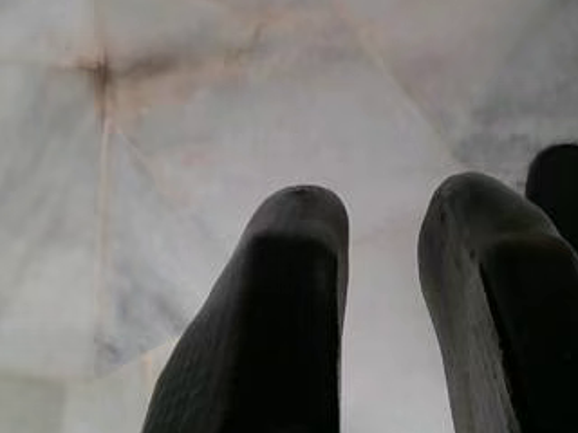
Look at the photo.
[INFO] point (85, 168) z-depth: 74.8 cm
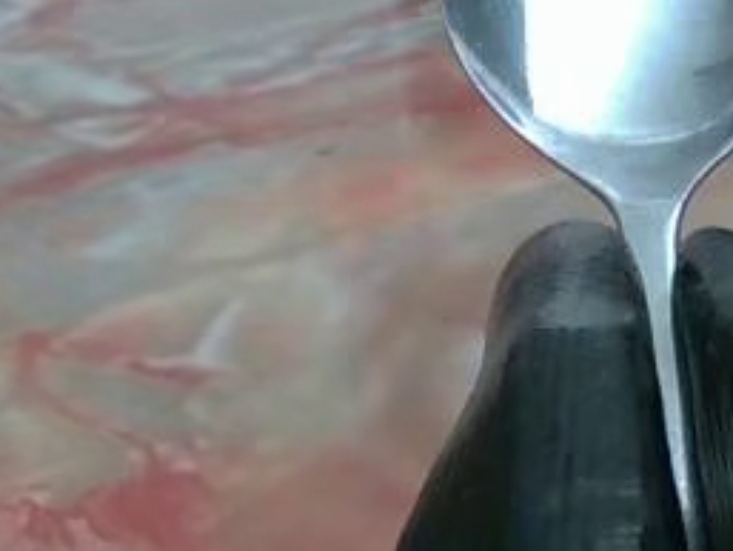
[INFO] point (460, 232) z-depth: 34.9 cm
